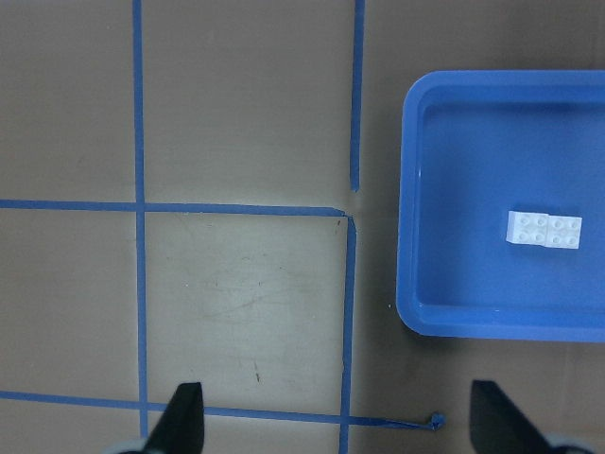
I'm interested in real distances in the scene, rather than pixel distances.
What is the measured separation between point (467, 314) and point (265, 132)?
295mm

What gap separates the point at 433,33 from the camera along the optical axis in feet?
1.489

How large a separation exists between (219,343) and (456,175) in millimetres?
327

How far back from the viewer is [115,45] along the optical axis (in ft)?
1.596

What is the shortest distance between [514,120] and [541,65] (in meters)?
0.061

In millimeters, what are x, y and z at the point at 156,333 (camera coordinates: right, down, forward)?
(-178, 127, 519)

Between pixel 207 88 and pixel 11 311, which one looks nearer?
pixel 207 88

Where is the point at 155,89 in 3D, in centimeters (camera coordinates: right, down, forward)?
(-16.9, -15.3, 48.7)

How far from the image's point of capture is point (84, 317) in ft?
1.723

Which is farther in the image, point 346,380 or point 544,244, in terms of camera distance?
point 346,380

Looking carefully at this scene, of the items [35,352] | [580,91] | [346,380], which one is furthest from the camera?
[35,352]

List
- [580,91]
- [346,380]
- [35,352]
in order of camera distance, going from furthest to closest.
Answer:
[35,352]
[346,380]
[580,91]

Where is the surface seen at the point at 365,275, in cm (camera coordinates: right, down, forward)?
(6.5, 5.5, 48.8)

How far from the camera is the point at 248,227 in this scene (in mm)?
495

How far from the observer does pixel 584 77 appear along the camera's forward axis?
41.3 cm

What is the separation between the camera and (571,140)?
0.451 meters

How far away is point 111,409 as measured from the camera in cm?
53.5

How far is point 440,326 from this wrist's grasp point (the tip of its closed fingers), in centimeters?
32.4

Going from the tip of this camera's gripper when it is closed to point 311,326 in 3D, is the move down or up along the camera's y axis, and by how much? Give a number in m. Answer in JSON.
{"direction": "down", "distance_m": 0.056}

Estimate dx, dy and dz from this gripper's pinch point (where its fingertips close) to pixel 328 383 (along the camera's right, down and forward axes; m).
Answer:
(0.013, 0.123, 0.345)

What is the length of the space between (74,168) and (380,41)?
0.373 meters

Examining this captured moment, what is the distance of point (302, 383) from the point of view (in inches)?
20.01

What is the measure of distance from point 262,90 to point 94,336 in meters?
0.353

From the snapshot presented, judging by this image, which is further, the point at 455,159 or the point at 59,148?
the point at 59,148

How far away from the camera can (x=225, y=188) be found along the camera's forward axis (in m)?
0.492

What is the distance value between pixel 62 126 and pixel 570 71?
54.0 cm

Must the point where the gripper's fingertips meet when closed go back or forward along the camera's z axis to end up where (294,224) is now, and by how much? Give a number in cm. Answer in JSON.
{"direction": "forward", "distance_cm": 32.9}
